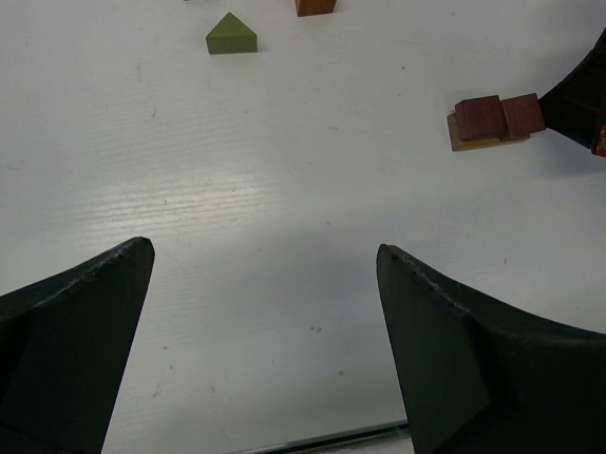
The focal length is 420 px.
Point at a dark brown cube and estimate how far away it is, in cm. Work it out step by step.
Position in the image: (479, 116)
Edges: (457, 122), (504, 115)
Size in the image = √((504 - 457)² + (122 - 115)²) = 48 px
Physical size ≈ 3.4 cm
Depth = focal length × physical size / size in the image = 420 × 3.4 / 48 = 29.8 cm
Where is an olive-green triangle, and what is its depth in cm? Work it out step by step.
Position in the image: (230, 36)
Edges: (208, 34), (253, 31)
Size in the image = √((253 - 208)² + (34 - 31)²) = 45 px
Physical size ≈ 3.3 cm
Depth = focal length × physical size / size in the image = 420 × 3.3 / 45 = 30.8 cm
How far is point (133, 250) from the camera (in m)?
0.135
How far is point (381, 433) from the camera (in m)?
0.326
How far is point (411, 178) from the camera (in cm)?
33.6
